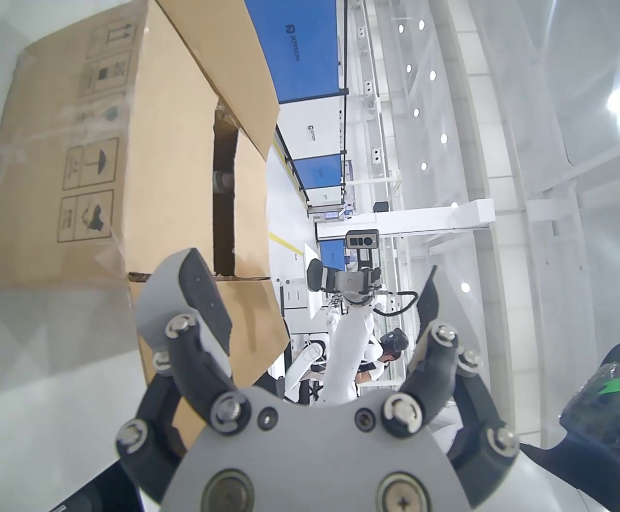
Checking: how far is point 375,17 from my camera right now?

Around 18.3ft.

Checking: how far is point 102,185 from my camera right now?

Around 0.5ft.

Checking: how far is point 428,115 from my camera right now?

Around 17.6ft.

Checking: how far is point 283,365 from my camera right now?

Around 6.7ft.

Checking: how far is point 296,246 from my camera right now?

Around 15.3ft.

